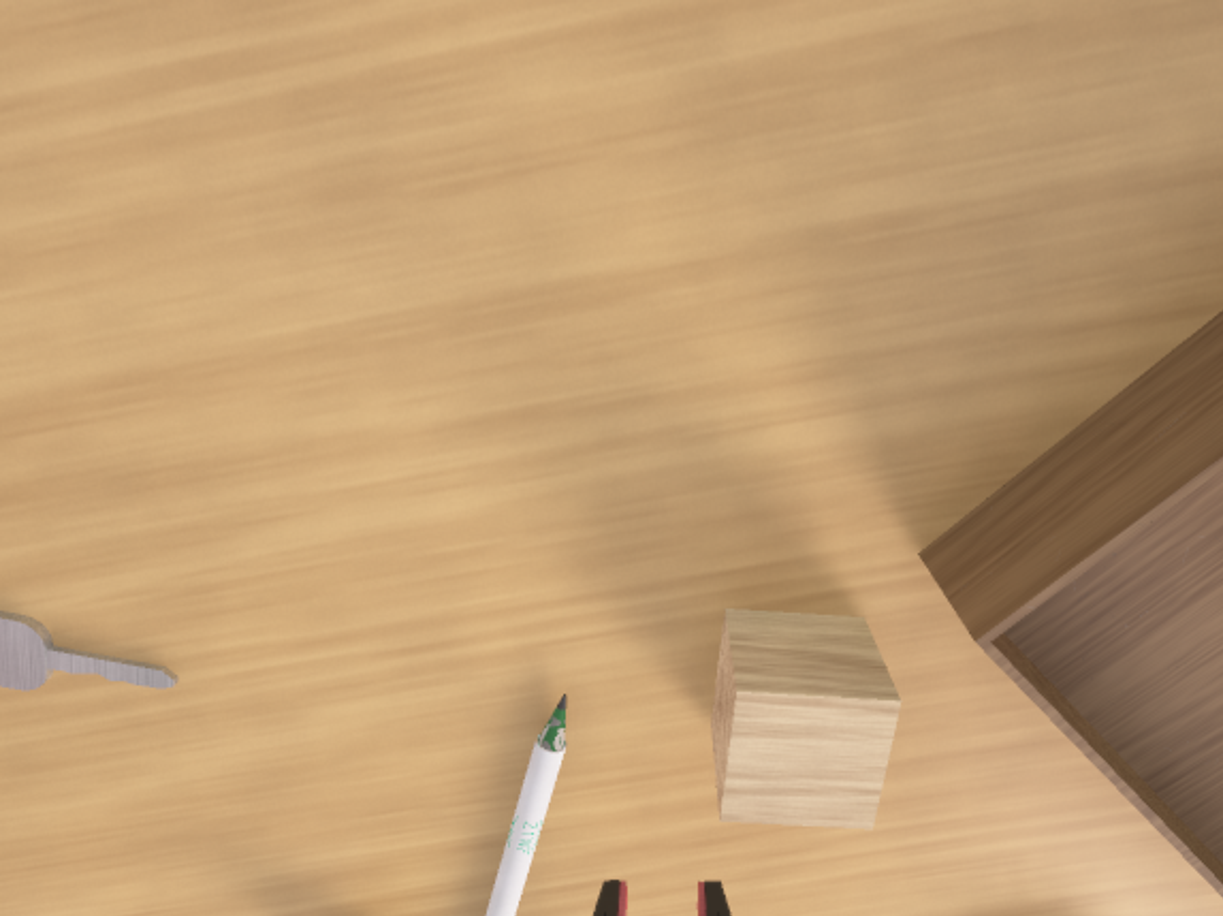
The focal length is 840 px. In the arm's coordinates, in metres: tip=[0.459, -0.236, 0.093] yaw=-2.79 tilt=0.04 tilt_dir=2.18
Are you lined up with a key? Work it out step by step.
Key: at (39, 658)
Where the gripper would land: (661, 633)
Error right in the image ≈ -0.156 m
Error up in the image ≈ -0.006 m
Image right, in the arm's axes = (cos(yaw), sin(yaw)) = (cos(-2.79), sin(-2.79)) = (-0.939, -0.344)
Image up, in the arm's axes = (-sin(yaw), cos(yaw)) = (0.344, -0.939)
Move = error right × image right + error up × image up = -0.156 × (-0.939, -0.344) + (-0.006) × (0.344, -0.939) = (0.144, 0.059) m
New position = tip + move = (0.459, -0.236) + (0.144, 0.059) = (0.603, -0.177) m
Distance to move = √(0.144² + 0.059²) = 0.156 m
Lined up (within 0.02 m)? 0.156 ≥ 0.02, so no
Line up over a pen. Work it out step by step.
Pen: at (515, 861)
Where the gripper would land: (661, 633)
Error right in the image ≈ -0.040 m
Error up in the image ≈ -0.067 m
Image right, in the arm's axes = (cos(yaw), sin(yaw)) = (cos(-2.79), sin(-2.79)) = (-0.939, -0.344)
Image up, in the arm's axes = (-sin(yaw), cos(yaw)) = (0.344, -0.939)
Move = error right × image right + error up × image up = -0.040 × (-0.939, -0.344) + (-0.067) × (0.344, -0.939) = (0.015, 0.077) m
New position = tip + move = (0.459, -0.236) + (0.015, 0.077) = (0.474, -0.159) m
Distance to move = √(0.015² + 0.077²) = 0.078 m
Lined up to begin with (within 0.02 m)? 0.078 ≥ 0.02, so no
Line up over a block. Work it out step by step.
Block: at (801, 720)
Where the gripper would land: (661, 633)
Error right in the image ≈ 0.031 m
Error up in the image ≈ 0.000 m
Image right, in the arm's axes = (cos(yaw), sin(yaw)) = (cos(-2.79), sin(-2.79)) = (-0.939, -0.344)
Image up, in the arm's axes = (-sin(yaw), cos(yaw)) = (0.344, -0.939)
Move = error right × image right + error up × image up = 0.031 × (-0.939, -0.344) + 0.000 × (0.344, -0.939) = (-0.029, -0.011) m
New position = tip + move = (0.459, -0.236) + (-0.029, -0.011) = (0.430, -0.247) m
Distance to move = √((-0.029)² + (-0.011)²) = 0.031 m
Lined up to begin with (within 0.02 m)? 0.031 ≥ 0.02, so no
